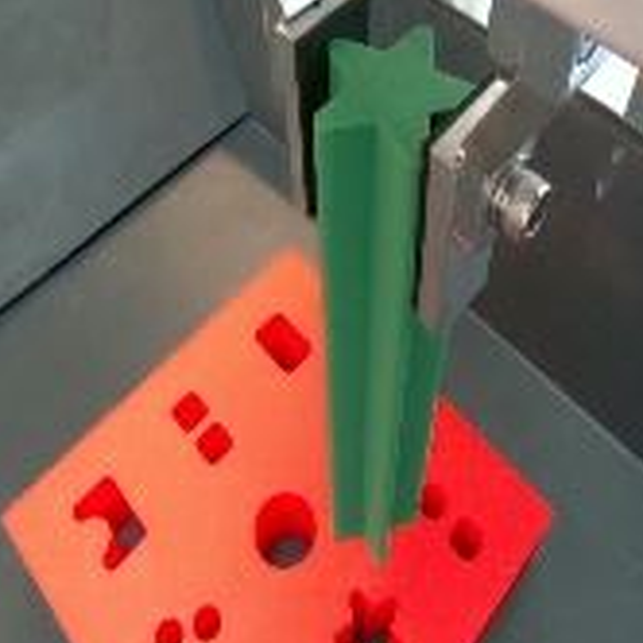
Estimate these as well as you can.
1. please estimate depth for point (211, 466)
36.0 cm
2. please estimate depth for the rod located at (373, 331)
15.4 cm
3. please estimate depth for point (164, 385)
38.8 cm
